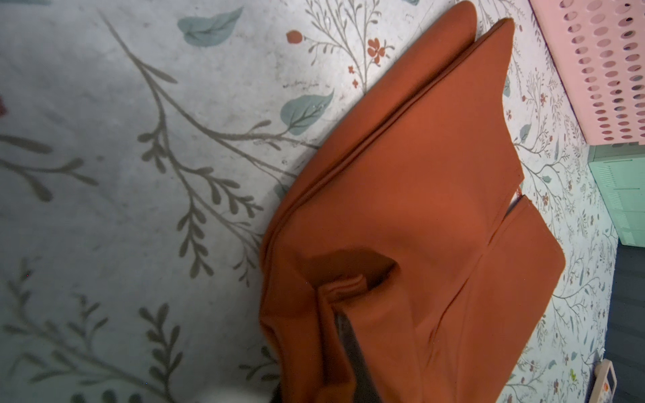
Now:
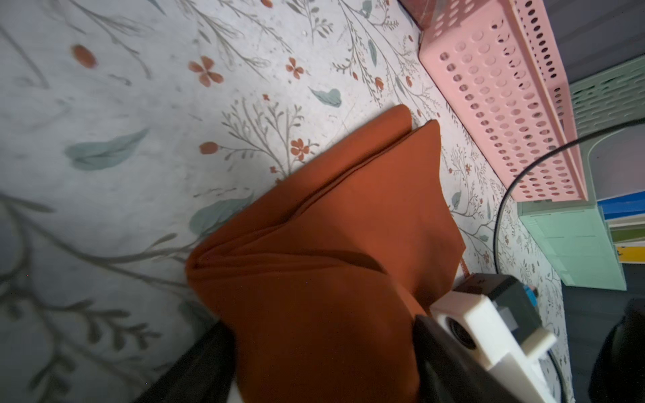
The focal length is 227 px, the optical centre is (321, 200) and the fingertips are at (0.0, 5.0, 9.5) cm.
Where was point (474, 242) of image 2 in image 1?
[536, 181]
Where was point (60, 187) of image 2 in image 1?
[178, 60]
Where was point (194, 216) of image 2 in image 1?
[284, 106]
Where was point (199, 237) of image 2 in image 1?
[289, 128]
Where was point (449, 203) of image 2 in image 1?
[514, 134]
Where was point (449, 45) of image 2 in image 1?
out of view
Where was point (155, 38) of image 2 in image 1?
out of view
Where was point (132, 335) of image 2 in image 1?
[242, 204]
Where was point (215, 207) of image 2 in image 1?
[301, 100]
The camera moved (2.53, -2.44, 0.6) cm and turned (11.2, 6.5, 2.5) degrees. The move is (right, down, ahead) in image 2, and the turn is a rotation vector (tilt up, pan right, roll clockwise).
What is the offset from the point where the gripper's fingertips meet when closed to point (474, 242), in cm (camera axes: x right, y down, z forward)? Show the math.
Same point in image 1: (536, 181)
Lens distortion: small, but non-square pixels can throw off triangulation
Depth ≈ 27.0 cm
Right of the camera ≈ 18.3 cm
Down from the camera ≈ 4.7 cm
Offset = (right, down, depth) - fingertips = (18.3, 4.7, 27.0) - (0.0, 5.0, 9.5) = (18.3, -0.3, 17.5) cm
Is that point where the fingertips would close? no
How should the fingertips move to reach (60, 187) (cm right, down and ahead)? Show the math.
Same point in image 1: (178, 60)
Lens distortion: small
Corrected for the turn = (178, 60) rotated by (-11.2, -6.5, -2.5) degrees = (150, 114)
Parallax in x = 150 - 60 = 90 px
Pixels from centre = 150 - 321 = -171 px
Depth = (focal length × move right - pixels from centre × move ahead) / parallax = (227 × 2.53 - (-171) × 0.6) / 90 = (574.31 - (-102.6)) / 90 = 676.91 / 90 = 7.5 cm
Right of the camera = (x - centre x) × depth / focal length = (60 - 321) × 7.5 / 227 = -8.6 cm
Down from the camera = (y - centre y) × depth / focal length = (187 - 200) × 7.5 / 227 = -0.4 cm
Offset = (right, down, depth) - fingertips = (-8.6, -0.4, 7.5) - (0.0, 5.0, 9.5) = (-8.6, -5.4, -2.0) cm
Is that point where the fingertips would close? no
